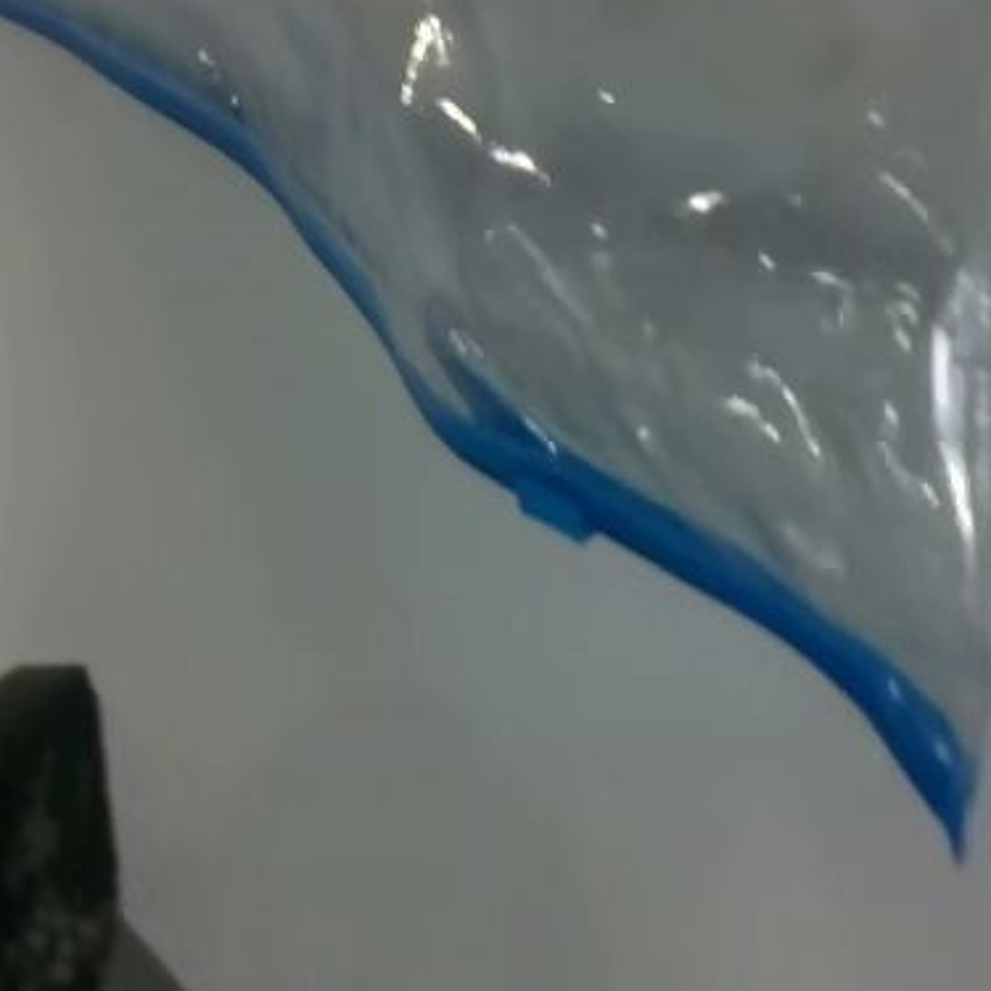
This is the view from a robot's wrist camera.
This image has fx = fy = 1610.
How far the fingers are from the blue strip at column 899, row 712?
0.087 metres
